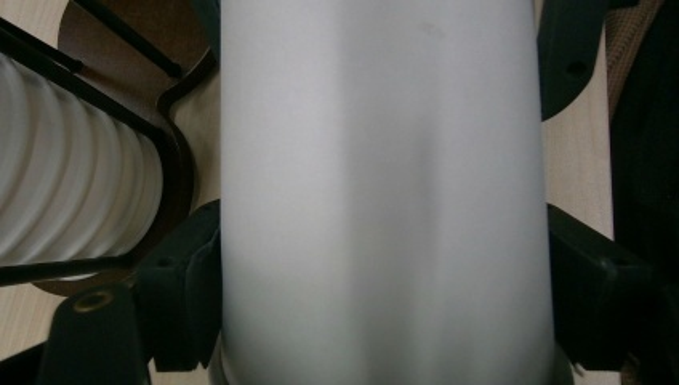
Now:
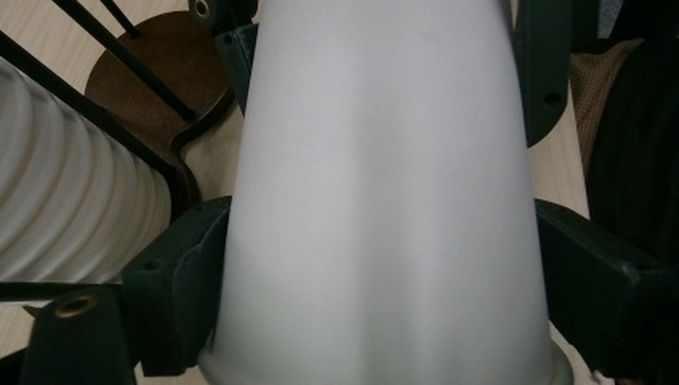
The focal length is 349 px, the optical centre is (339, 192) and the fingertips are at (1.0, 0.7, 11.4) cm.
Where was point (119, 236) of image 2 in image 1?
[109, 207]
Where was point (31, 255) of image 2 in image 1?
[13, 238]
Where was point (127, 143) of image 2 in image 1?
[106, 107]
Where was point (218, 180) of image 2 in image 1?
[211, 143]
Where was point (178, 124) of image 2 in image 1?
[163, 81]
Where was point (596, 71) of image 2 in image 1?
[634, 10]
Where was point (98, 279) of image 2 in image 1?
[92, 254]
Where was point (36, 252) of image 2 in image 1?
[18, 235]
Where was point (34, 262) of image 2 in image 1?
[18, 244]
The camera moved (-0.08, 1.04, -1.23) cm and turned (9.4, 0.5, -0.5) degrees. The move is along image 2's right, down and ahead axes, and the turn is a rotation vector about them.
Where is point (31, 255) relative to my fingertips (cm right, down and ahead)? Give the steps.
Same point in image 1: (13, 238)
Lens distortion: small
With the camera's turn undone = (13, 238) rotated by (-9.4, -0.5, 0.5) degrees = (-5, 296)
Shift in y = 296 - 255 = 41 px
Pixels from centre = 296 - 192 = 104 px
Depth = (focal length * move down - pixels from centre * move ahead) / shift = (349 * 1.04 - 104 * (-1.23)) / 41 = (362.96 - (-127.92)) / 41 = 490.88 / 41 = 12.0 cm
Right of the camera = (x - centre x) * depth / focal length = (31 - 339) * 12.0 / 349 = -10.6 cm
Down from the camera = (y - centre y) * depth / focal length = (255 - 192) * 12.0 / 349 = 2.2 cm
From the fingertips = (right, down, depth) - fingertips = (-10.6, 2.2, 12.0) - (1.0, 0.7, 11.4) = (-11.6, 1.5, 0.6) cm
Between the fingers? no
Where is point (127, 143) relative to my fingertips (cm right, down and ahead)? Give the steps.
Same point in image 1: (106, 107)
Lens distortion: small
With the camera's turn undone = (106, 107) rotated by (-9.4, -0.5, 0.5) degrees = (108, 164)
Shift in y = 164 - 143 = 21 px
Pixels from centre = 164 - 192 = -28 px
Depth = (focal length * move down - pixels from centre * move ahead) / shift = (349 * 1.04 - (-28) * (-1.23)) / 21 = (362.96 - 34.44) / 21 = 328.52 / 21 = 15.6 cm
Right of the camera ~ -9.6 cm
Down from the camera ~ -2.2 cm
From the fingertips = (right, down, depth) - fingertips = (-9.6, -2.2, 15.6) - (1.0, 0.7, 11.4) = (-10.6, -2.9, 4.2) cm
Between the fingers? no
